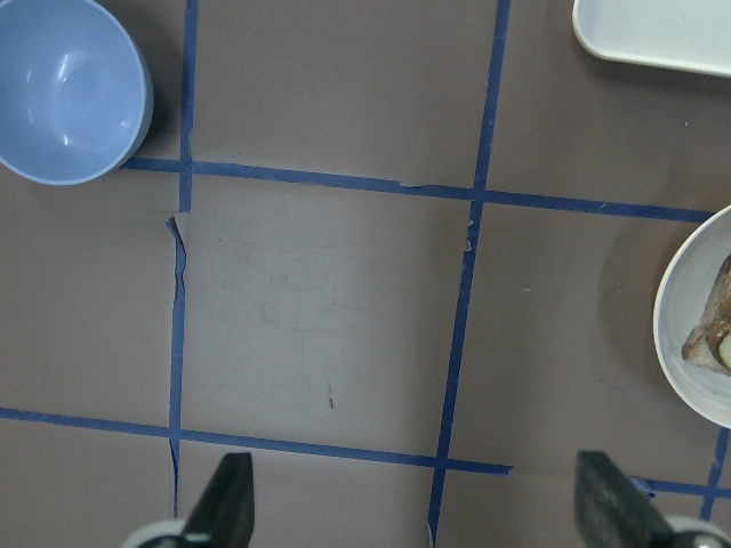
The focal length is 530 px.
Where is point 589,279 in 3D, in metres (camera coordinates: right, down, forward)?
(0.183, 0.002, 0.439)

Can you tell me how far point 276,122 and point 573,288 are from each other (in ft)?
0.913

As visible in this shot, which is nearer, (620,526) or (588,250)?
(620,526)

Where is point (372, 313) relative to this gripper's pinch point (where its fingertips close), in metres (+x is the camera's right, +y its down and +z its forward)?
(-0.009, -0.026, 0.290)

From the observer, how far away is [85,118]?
1.371ft

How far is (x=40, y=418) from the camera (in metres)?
0.478

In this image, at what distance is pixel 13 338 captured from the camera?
1.524 feet

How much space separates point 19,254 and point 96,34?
19.5cm

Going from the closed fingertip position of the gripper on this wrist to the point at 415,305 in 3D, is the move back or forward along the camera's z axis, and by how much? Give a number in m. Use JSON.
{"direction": "forward", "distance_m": 0.288}

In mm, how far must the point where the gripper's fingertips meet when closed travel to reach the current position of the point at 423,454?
331

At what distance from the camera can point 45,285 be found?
1.491ft

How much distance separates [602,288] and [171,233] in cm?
36.1

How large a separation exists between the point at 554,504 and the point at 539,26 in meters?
0.405

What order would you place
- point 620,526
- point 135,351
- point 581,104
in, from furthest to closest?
point 135,351
point 581,104
point 620,526

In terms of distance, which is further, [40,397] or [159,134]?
[40,397]

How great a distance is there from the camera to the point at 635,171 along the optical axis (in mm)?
422

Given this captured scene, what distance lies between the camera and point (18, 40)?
386mm

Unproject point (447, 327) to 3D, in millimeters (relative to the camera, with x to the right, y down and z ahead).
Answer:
(67, 43, 451)

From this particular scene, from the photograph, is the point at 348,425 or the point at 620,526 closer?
the point at 620,526

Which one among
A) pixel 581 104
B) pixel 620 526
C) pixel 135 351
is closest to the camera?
pixel 620 526

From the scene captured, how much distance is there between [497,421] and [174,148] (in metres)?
0.358

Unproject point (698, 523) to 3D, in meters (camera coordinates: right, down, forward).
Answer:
(0.299, 0.225, 0.477)

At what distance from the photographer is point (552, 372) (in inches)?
17.93

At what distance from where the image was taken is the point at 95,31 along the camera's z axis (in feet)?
1.281

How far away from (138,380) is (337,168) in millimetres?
256

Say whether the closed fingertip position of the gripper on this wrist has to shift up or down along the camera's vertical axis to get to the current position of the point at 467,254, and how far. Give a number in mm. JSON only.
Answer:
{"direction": "up", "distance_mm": 76}

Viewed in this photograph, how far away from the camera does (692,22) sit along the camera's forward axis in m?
0.398
